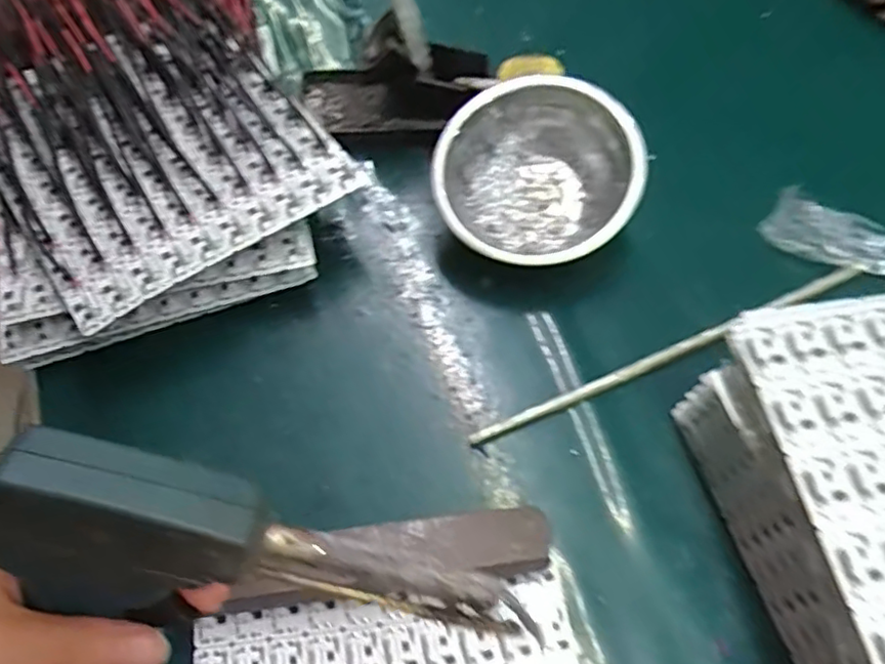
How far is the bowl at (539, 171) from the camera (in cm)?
42.9
